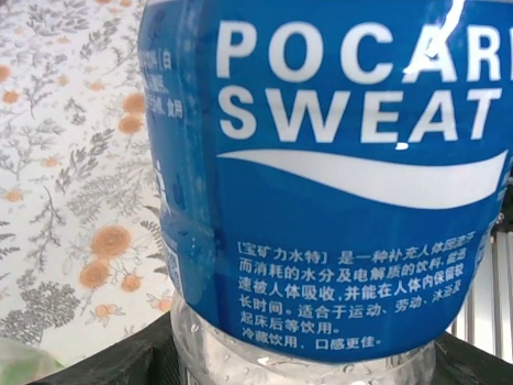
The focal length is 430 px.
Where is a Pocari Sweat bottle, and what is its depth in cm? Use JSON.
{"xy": [333, 127], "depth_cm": 5.3}
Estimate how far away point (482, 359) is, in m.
0.091
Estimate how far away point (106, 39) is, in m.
0.631
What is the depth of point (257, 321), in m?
0.066
